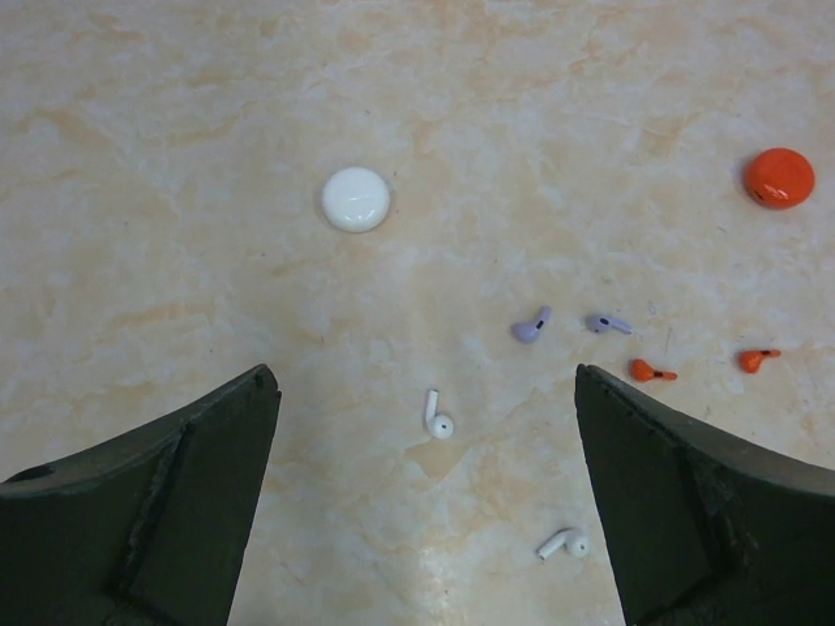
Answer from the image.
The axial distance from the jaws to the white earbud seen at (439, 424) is 0.08 metres.
